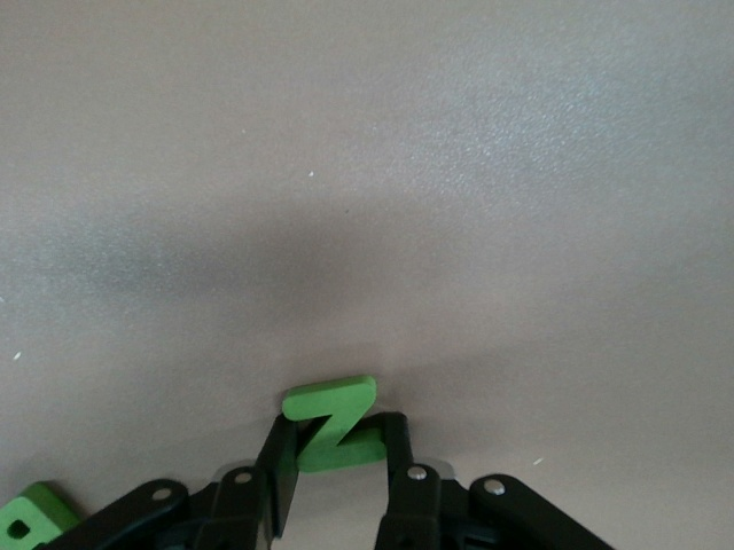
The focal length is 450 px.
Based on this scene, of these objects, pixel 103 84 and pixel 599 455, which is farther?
pixel 599 455

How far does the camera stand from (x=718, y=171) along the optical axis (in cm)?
14.3

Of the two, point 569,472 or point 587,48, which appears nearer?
point 587,48

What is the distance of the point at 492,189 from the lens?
144mm

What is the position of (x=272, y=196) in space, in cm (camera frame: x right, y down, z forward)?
(-3.1, -2.6, 14.4)

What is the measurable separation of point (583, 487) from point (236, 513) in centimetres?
12.7

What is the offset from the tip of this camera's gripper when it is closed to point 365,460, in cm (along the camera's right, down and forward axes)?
(0.9, 0.2, -1.4)

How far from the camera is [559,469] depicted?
15.9 cm

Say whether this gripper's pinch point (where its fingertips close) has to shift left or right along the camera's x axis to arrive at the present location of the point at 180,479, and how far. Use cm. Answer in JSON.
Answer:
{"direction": "left", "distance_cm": 5.8}

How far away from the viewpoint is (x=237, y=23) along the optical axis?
13.5 centimetres

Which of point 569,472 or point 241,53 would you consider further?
point 569,472

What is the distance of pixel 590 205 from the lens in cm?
14.5

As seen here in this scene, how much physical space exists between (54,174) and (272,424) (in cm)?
11.0

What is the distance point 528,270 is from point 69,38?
0.533 feet

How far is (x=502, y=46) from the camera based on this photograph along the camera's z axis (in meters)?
0.137

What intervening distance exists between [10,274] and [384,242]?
4.94 inches

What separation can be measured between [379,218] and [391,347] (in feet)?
0.145

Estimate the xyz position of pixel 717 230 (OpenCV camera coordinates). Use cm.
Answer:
(11.6, -1.5, 14.6)

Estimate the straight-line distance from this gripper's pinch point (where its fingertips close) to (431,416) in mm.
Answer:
35

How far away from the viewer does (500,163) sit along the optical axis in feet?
0.468

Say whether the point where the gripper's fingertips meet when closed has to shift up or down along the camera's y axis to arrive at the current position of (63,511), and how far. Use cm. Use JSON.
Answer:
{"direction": "down", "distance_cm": 2.5}

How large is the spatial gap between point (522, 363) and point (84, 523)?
131mm

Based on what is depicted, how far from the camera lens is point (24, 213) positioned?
14.4cm

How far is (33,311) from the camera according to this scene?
149 mm

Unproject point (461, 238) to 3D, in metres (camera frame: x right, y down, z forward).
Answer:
(0.030, -0.013, 0.146)
